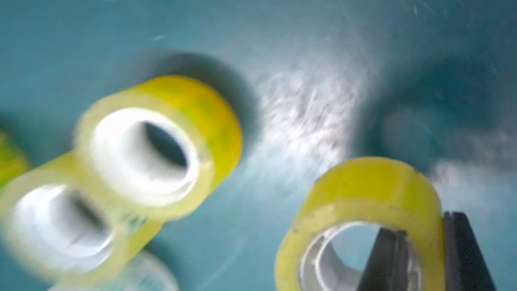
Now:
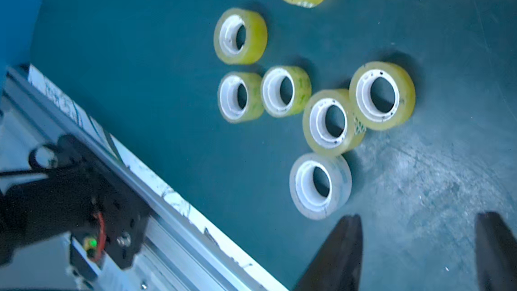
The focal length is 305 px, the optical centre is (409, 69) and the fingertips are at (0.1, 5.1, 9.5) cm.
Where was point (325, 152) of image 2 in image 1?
[82, 279]
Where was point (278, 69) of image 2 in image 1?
out of view
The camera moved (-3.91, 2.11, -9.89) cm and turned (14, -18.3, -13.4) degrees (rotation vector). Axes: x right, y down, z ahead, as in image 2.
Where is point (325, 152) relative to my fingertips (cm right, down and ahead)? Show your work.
In image 1: (82, 279)
Lens distortion: small
With the camera's turn undone = (82, 279) rotated by (-14, 18.3, 13.4) degrees = (171, 261)
Parallax in x = 171 - 325 = -154 px
Pixels from centre = 171 - 409 = -238 px
Depth = (focal length * move right - pixels from centre * move ahead) / parallax = (305 * (-3.91) - (-238) * (-9.89)) / (-154) = (-1192.55 - 2353.82) / (-154) = -3546.37 / (-154) = 23.0 cm
Right of the camera ~ -6.3 cm
Down from the camera ~ 5.8 cm
Offset = (right, down, depth) - fingertips = (-6.3, 5.8, 23.0) - (0.1, 5.1, 9.5) = (-6.4, 0.7, 13.5) cm
Between the fingers? no
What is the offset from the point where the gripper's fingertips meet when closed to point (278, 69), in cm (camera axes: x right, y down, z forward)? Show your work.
In image 1: out of view, so can't triangulate
Estimated depth ~ 25.7 cm
Right of the camera = (x - centre x) * depth / focal length = (278 - 409) * 25.7 / 305 = -11.0 cm
Down from the camera = (y - centre y) * depth / focal length = (69 - 69) * 25.7 / 305 = 0.0 cm
Offset = (right, down, depth) - fingertips = (-11.0, 0.0, 25.7) - (0.1, 5.1, 9.5) = (-11.1, -5.1, 16.2) cm
Between the fingers? no
